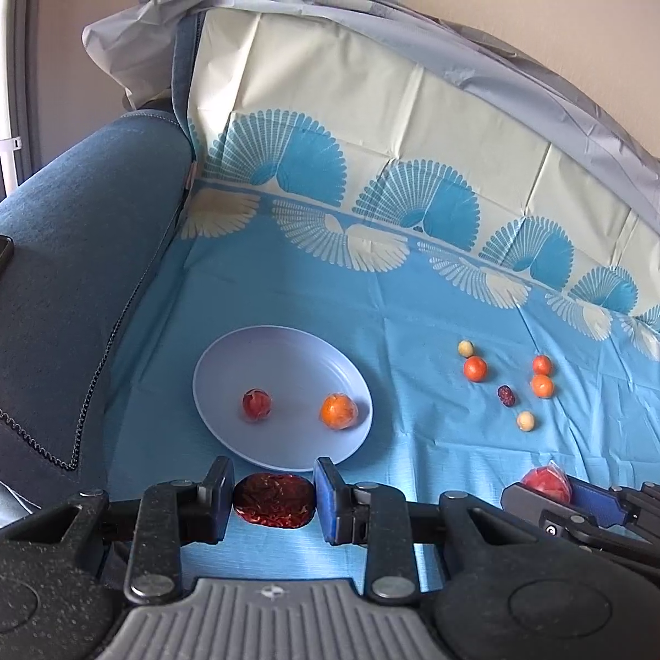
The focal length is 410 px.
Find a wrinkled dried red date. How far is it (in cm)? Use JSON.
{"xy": [271, 500], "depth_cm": 13.3}
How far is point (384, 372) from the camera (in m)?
0.515
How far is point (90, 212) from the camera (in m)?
0.382
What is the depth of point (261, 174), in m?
0.678
